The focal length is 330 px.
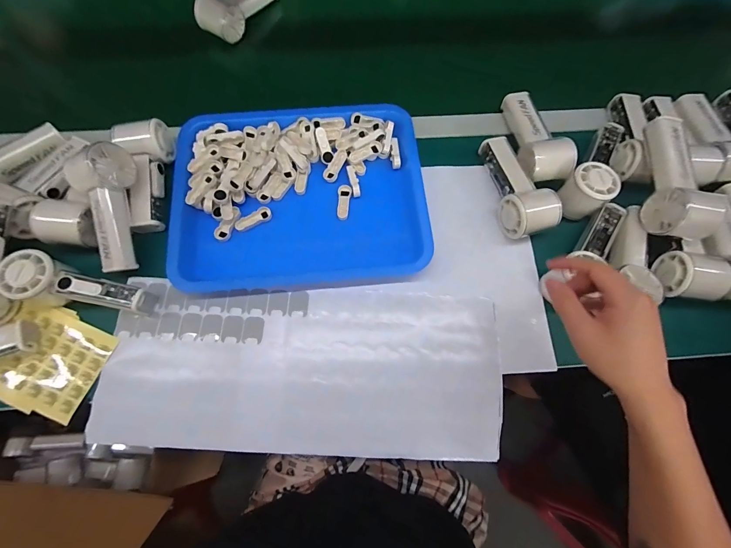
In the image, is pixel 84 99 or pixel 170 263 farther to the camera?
pixel 84 99

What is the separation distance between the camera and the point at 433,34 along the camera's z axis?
663mm

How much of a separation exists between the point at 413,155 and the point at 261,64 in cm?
37.7

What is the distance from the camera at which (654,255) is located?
43.4cm

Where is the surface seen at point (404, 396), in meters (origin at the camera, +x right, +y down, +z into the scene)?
(0.047, 0.148, 0.396)

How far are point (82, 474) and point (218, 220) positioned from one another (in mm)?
759

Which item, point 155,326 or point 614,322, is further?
point 155,326

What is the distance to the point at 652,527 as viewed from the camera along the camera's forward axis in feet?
0.879

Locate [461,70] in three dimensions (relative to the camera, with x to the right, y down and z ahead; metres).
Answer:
(0.197, -0.417, 0.672)

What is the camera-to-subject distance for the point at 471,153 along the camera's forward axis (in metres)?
0.498

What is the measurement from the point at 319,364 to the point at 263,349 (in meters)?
0.073

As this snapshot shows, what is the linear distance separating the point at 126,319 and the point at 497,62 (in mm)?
786

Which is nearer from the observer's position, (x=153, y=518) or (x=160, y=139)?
(x=153, y=518)

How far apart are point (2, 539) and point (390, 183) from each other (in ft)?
1.933

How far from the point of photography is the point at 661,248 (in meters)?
0.430

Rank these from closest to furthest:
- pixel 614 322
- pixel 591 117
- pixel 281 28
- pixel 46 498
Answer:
pixel 614 322
pixel 46 498
pixel 591 117
pixel 281 28

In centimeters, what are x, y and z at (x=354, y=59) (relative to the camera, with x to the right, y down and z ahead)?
(-2.1, -43.0, 65.7)

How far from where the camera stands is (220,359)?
1.323 feet

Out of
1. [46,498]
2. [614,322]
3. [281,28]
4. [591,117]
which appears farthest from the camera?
[281,28]

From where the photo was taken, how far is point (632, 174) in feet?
1.462

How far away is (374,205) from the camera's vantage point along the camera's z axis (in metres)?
0.461

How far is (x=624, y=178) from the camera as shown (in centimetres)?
45.4

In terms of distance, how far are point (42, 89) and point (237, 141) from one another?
1.090m
